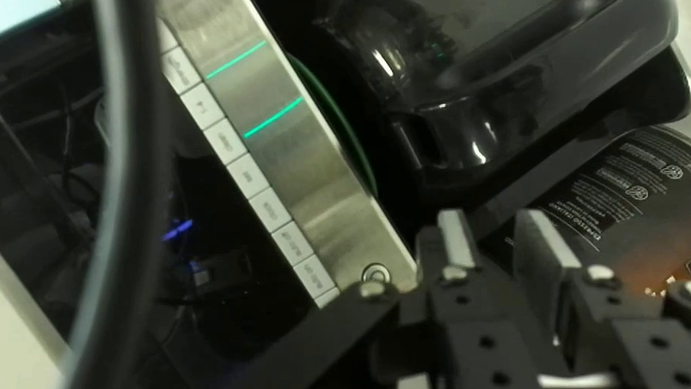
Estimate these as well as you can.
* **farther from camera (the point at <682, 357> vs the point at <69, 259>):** the point at <69, 259>
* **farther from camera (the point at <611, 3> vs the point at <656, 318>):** the point at <611, 3>
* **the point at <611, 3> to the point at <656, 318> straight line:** 0.171 m
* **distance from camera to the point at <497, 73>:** 0.221 m
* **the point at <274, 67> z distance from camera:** 0.237 m
